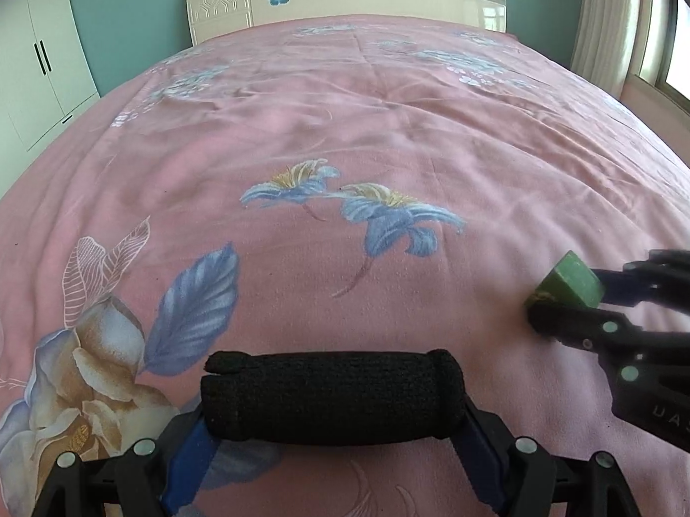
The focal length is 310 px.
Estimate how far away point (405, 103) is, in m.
0.288
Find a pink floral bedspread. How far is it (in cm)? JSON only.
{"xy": [385, 123], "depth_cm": 24.4}
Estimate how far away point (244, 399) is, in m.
0.087
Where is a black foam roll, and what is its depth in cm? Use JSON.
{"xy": [333, 396], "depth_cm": 9.0}
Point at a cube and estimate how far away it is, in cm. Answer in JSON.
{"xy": [568, 285], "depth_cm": 11.1}
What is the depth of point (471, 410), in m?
0.090
